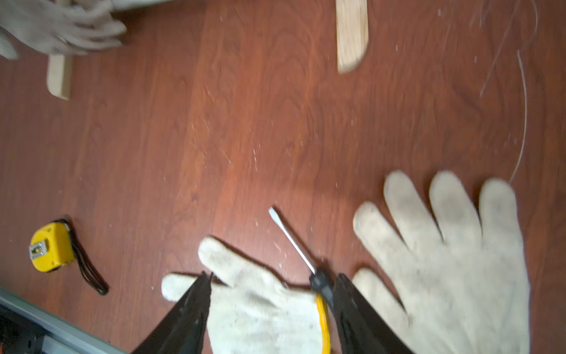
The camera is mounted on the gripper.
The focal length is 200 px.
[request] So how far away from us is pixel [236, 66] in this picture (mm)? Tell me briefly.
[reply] Looking through the camera, pixel [236, 66] is about 240 millimeters away.
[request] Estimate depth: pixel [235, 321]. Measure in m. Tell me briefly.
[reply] The camera sees pixel [235, 321] at a depth of 0.219 meters.
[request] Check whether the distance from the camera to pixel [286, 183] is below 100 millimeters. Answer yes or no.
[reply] no
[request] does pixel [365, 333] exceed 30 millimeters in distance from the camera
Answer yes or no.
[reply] yes
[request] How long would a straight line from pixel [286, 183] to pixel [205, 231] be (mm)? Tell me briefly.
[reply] Pixel [286, 183] and pixel [205, 231] are 113 millimeters apart.
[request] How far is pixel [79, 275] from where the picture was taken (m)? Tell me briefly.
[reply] Relative to the camera, pixel [79, 275] sits at a depth of 0.270 meters.
